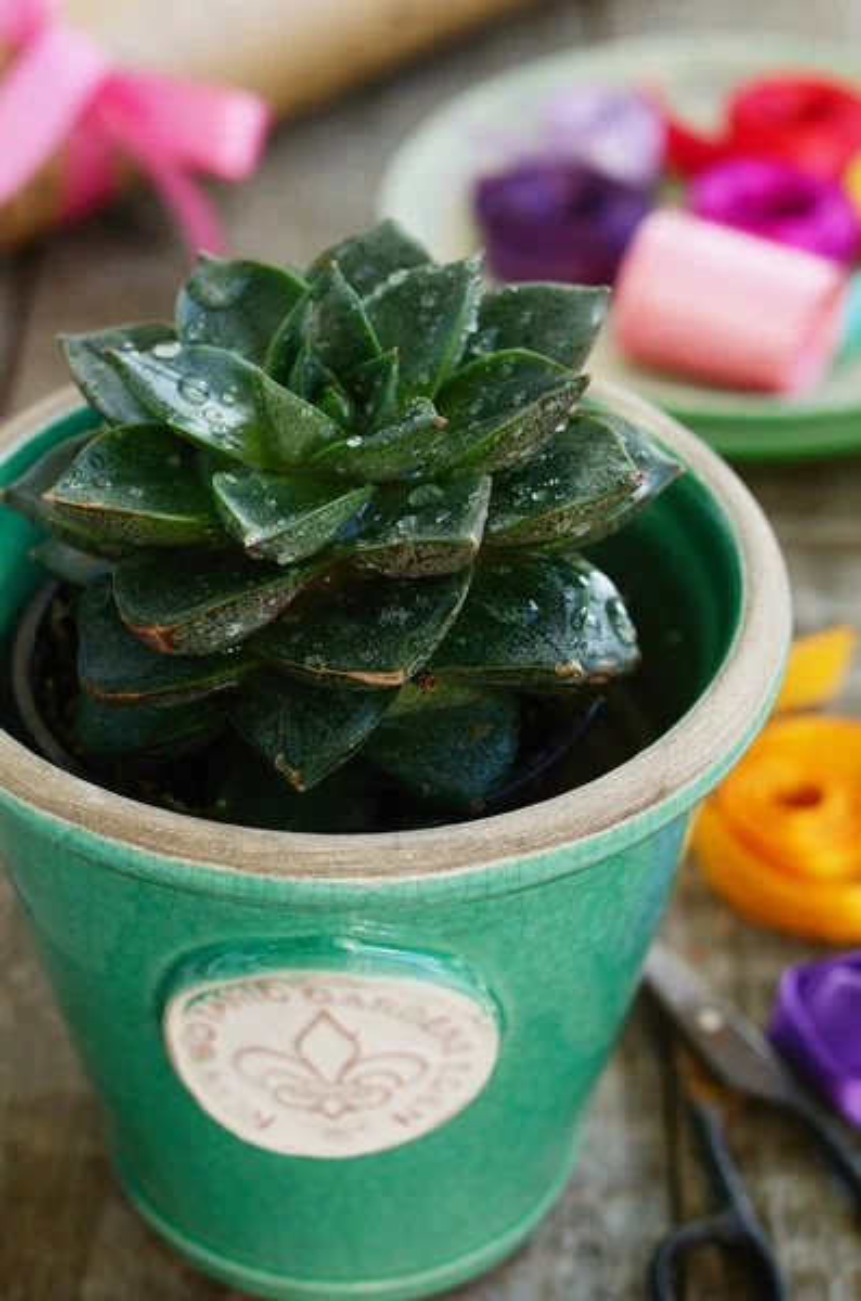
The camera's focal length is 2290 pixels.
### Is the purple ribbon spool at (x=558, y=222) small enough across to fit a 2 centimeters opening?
Nope.

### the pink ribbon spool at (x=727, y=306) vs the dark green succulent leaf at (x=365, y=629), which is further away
The pink ribbon spool.

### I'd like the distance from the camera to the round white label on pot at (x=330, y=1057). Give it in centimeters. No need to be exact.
29 centimeters.

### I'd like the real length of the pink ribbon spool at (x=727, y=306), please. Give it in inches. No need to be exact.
2 inches.

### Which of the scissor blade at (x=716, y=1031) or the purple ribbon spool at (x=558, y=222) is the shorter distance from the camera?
The scissor blade.

